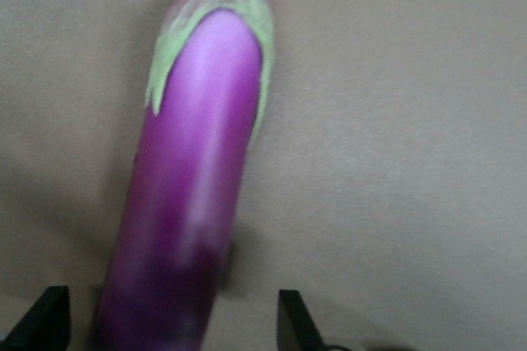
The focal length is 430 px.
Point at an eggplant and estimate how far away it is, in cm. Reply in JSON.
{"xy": [197, 176], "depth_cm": 12.1}
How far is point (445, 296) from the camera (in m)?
0.175
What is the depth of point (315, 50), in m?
0.154
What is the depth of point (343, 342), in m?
0.171
